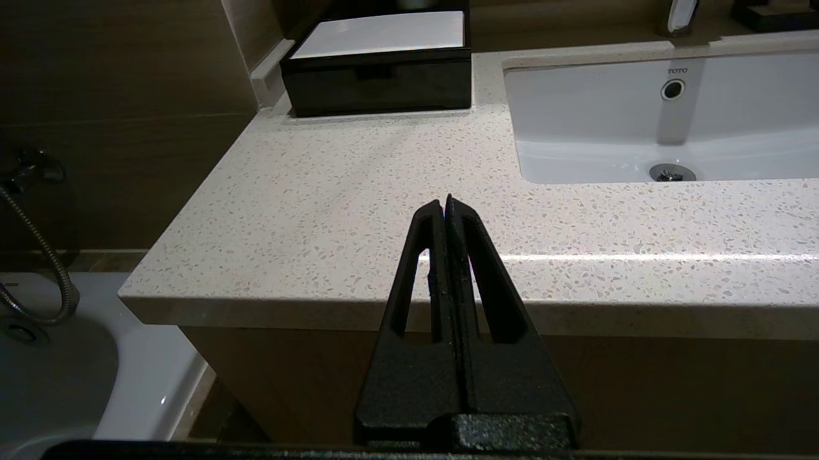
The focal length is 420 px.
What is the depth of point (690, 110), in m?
0.59
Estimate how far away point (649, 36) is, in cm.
57.9
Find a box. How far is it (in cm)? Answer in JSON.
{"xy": [378, 80], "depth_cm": 46.1}
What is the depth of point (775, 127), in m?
0.58
